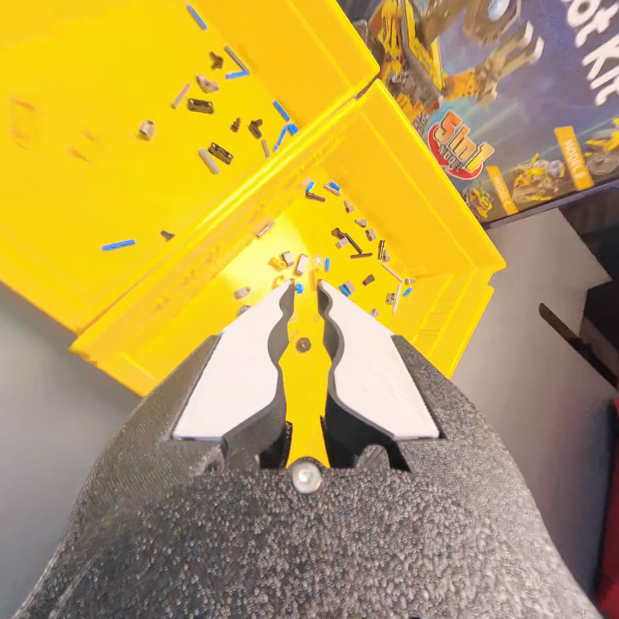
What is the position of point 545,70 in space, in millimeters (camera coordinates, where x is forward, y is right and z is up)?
(171, 156, 158)

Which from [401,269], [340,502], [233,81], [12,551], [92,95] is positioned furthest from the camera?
[401,269]

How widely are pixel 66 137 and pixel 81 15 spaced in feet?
0.341

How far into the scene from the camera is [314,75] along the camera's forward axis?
23.9 centimetres

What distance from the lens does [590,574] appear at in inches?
14.74

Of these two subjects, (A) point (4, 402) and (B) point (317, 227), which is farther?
(B) point (317, 227)

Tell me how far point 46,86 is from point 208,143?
0.118 m

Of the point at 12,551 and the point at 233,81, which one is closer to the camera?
the point at 12,551

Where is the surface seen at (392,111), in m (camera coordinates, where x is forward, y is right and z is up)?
(0.219, 0.070, 0.167)

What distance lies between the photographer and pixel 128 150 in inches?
8.67

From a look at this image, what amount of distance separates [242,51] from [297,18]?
0.076 meters

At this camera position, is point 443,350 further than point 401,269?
No

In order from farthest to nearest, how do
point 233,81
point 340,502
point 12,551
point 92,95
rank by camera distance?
point 233,81, point 92,95, point 12,551, point 340,502

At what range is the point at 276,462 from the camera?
22.8cm

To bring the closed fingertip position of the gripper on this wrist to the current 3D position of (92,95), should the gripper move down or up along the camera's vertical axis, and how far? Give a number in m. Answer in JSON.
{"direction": "up", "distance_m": 0.161}

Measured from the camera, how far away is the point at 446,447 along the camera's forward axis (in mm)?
61

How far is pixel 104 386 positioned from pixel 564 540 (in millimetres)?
602

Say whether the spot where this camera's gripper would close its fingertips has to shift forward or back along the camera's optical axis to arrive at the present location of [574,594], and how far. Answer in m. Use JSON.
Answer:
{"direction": "back", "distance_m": 0.111}

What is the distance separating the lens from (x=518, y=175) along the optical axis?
212 mm

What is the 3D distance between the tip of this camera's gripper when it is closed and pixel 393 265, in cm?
21.2

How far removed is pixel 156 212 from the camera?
8.92 inches

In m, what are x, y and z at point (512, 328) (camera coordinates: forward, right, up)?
(0.343, 0.268, -0.024)

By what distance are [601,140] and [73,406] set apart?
41.3 centimetres

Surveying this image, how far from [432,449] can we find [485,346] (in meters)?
0.325

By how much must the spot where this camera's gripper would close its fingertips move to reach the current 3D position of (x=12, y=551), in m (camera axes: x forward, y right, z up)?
(0.025, -0.203, -0.180)

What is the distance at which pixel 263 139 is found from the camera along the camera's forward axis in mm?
269

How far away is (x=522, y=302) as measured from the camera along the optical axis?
352mm
